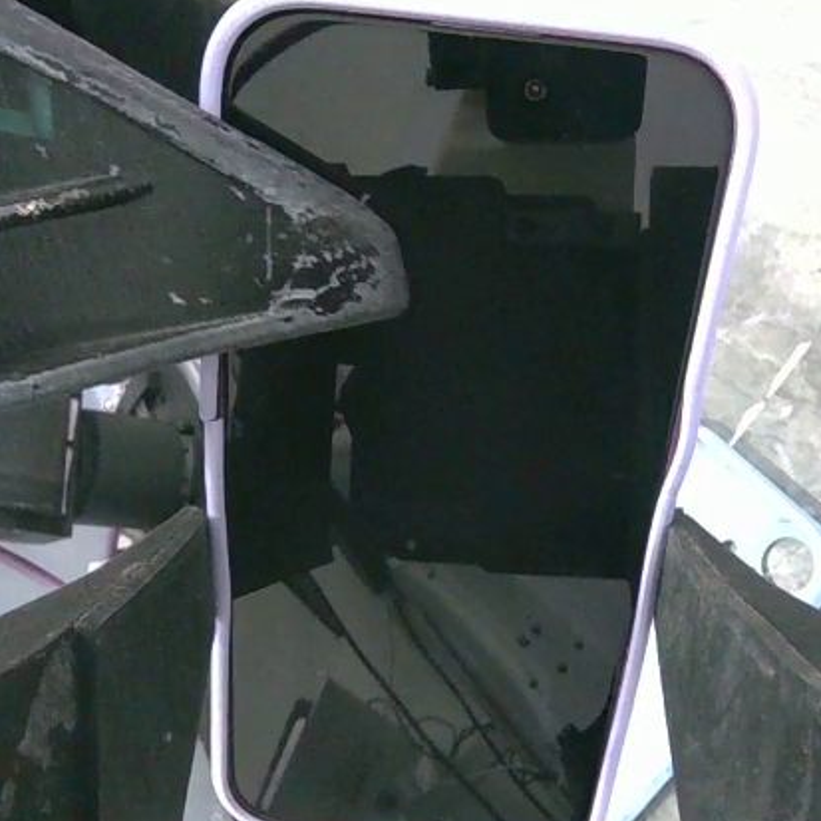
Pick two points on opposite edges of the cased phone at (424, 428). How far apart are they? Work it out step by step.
Real span ≈ 7.3 cm
Edge pixels: (200, 403), (688, 459)
Apparent span = √((688 − 200)² + (459 − 403)²) = 491 px
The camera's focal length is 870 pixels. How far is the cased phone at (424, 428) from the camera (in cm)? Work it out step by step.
Distance from the camera = focal length × real span / apparent span = 870 × 7.3 / 491 = 12.9 cm
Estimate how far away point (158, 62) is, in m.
0.172
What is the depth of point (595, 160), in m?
0.113
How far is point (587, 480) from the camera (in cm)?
13.1
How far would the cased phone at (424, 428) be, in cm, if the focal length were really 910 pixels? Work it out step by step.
Distance from the camera = focal length × real span / apparent span = 910 × 7.3 / 491 = 13.5 cm
